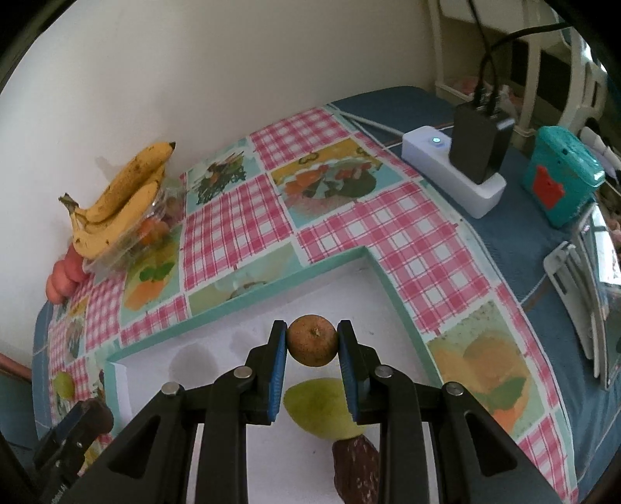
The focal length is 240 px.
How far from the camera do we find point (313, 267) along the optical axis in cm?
15.9

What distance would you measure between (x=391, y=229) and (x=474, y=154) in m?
0.099

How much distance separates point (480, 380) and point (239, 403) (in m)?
0.155

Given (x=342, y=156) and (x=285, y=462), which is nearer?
(x=285, y=462)

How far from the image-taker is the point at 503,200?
17.4cm

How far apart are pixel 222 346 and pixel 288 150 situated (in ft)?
0.804

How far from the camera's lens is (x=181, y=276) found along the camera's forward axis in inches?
8.69

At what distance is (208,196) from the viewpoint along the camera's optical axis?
28.6 centimetres

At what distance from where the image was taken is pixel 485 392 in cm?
11.3

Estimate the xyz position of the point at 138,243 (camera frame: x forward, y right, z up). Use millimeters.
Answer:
(257, -226, 31)

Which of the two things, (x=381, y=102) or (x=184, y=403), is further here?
(x=381, y=102)

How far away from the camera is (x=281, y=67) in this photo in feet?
0.864

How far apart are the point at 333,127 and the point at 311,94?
99mm

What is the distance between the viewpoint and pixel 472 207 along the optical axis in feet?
0.567

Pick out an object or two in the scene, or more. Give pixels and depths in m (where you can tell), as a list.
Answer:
- power strip (454, 174): 0.172 m
- tray (240, 302): 0.165 m
- dark fruit (357, 471)
- green fruit (322, 407): 0.110 m
- small round brown fruit (312, 345): 0.102 m

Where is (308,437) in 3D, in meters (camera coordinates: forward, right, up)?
(0.131, -0.001, -0.115)

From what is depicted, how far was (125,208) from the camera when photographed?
222mm

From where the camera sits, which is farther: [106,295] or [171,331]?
[106,295]
